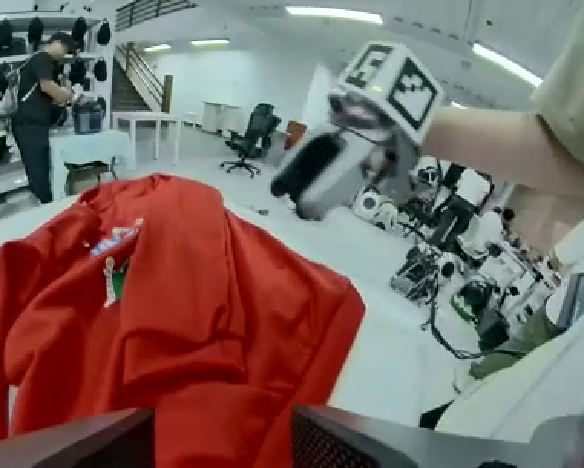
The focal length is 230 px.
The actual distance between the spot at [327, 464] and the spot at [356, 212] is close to 3.8 meters.
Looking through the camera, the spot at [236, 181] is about 3.3 meters away.
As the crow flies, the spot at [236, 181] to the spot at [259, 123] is 0.9 meters.
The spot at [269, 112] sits 3.4 meters from the camera.
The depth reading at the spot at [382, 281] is 2.2 meters.
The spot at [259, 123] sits 3.4 meters from the camera.
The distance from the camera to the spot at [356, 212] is 3.8 meters.
